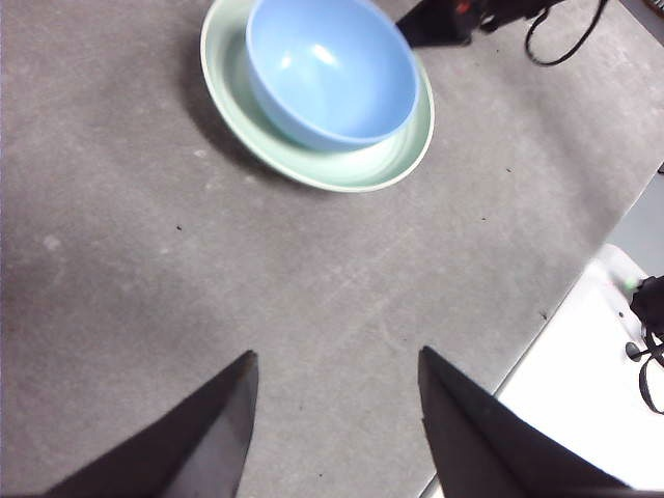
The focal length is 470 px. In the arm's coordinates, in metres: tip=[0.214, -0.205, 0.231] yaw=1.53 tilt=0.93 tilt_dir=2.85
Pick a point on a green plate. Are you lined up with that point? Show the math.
Green plate: pixel (337, 171)
Spot straight below the gripper: (235, 460)
Gap right in the picture ≈ 0.062 m
Gap up in the picture ≈ 0.237 m
Picture right, in the arm's axes = (cos(yaw), sin(yaw)) = (cos(1.53), sin(1.53)) = (0.041, 0.999)
Picture up, in the arm's axes = (-sin(yaw), cos(yaw)) = (-0.999, 0.041)
Move = gap right × picture right + gap up × picture up = 0.062 × (0.041, 0.999) + 0.237 × (-0.999, 0.041) = (-0.234, 0.072) m
New position = tip + move = (0.214, -0.205) + (-0.234, 0.072) = (-0.020, -0.133) m
Length of the move = √((-0.234)² + 0.072²) = 0.245 m
Lined up (within 0.02 m)? 0.245 ≥ 0.02, so no
